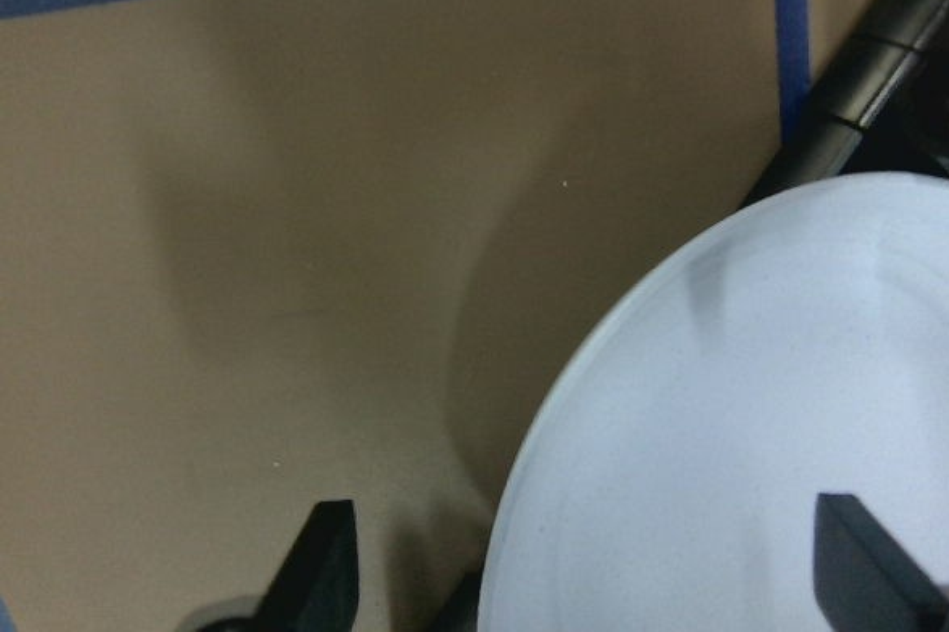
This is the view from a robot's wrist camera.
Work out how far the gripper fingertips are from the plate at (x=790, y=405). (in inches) The separation between the fingertips and the plate at (x=790, y=405) measures 3.1 in.
